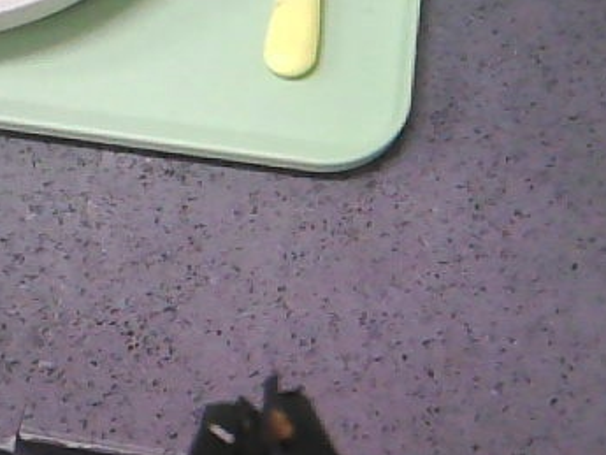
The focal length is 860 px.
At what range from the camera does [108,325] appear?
309 millimetres

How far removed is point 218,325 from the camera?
311 mm

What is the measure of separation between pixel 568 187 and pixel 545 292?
4.8cm

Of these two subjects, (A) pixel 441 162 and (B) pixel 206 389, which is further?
(A) pixel 441 162

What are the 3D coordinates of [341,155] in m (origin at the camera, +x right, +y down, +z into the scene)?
(0.015, -0.028, 0.340)

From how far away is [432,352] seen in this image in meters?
0.311

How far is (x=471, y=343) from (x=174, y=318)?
4.20 inches

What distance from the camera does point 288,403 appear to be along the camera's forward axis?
0.112 m

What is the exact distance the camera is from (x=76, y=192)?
1.101 feet

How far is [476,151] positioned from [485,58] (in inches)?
1.91

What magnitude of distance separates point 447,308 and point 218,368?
0.281 feet

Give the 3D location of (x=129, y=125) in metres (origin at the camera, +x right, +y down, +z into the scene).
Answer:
(-0.071, -0.041, 0.348)

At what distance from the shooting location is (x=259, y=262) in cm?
32.5

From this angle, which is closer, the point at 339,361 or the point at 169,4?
the point at 339,361

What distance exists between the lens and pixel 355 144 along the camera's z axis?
34.6cm

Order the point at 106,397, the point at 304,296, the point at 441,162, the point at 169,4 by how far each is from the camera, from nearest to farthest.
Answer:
the point at 106,397
the point at 304,296
the point at 441,162
the point at 169,4

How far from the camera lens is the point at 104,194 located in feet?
1.101

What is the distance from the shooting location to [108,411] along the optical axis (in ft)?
0.963

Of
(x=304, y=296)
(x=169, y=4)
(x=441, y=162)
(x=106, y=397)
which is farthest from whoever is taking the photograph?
(x=169, y=4)

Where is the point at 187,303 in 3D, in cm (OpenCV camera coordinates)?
(-4.3, 2.8, 31.5)

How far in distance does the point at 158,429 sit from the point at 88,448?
2.4 centimetres

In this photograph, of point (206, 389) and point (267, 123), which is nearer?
point (206, 389)

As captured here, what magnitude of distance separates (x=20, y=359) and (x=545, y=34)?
0.256 meters
